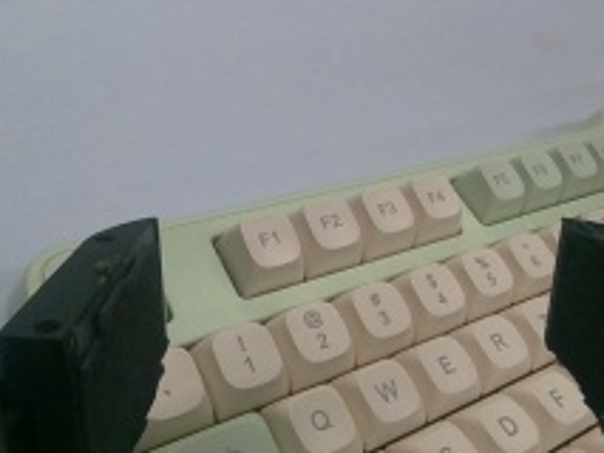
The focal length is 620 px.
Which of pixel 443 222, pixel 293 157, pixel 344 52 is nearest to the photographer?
pixel 443 222

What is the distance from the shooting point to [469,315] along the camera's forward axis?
0.166 meters

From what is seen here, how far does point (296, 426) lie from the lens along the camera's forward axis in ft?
0.421

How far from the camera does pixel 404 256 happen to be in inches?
6.84

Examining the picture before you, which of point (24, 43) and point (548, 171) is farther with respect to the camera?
point (24, 43)

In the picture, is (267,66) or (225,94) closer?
(225,94)

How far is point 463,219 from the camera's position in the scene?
0.194 metres

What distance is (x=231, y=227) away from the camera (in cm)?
16.5

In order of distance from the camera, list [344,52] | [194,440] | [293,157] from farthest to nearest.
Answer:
1. [344,52]
2. [293,157]
3. [194,440]

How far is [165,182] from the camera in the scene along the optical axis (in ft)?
0.701

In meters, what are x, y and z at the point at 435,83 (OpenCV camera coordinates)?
(0.065, -0.070, 0.306)

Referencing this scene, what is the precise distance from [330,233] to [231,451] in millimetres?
63

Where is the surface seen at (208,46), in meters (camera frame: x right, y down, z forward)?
(-0.042, -0.080, 0.277)

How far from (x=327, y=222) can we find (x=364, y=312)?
27 mm

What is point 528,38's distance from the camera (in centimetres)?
36.7

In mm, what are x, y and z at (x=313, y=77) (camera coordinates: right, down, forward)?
(5, -67, 282)

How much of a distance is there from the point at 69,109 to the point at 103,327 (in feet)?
0.573

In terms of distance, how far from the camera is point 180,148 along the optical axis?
0.227 meters

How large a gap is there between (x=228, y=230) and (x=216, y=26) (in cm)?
16.3

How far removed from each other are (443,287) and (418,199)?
2.9cm

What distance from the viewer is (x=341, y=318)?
0.493ft

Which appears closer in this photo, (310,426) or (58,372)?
(58,372)

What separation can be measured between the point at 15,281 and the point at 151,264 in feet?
0.329
